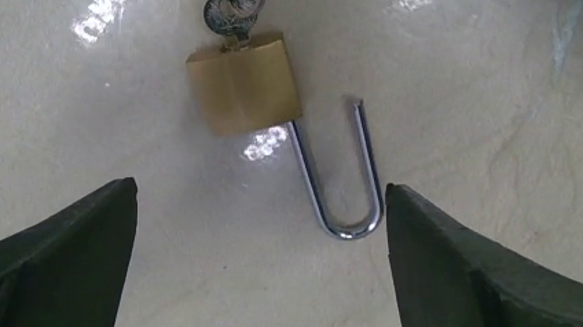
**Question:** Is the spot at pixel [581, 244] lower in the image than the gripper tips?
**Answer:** Yes.

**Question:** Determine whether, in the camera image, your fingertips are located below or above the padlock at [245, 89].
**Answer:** Below.

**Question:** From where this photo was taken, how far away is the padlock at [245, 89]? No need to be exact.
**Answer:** 6 inches.

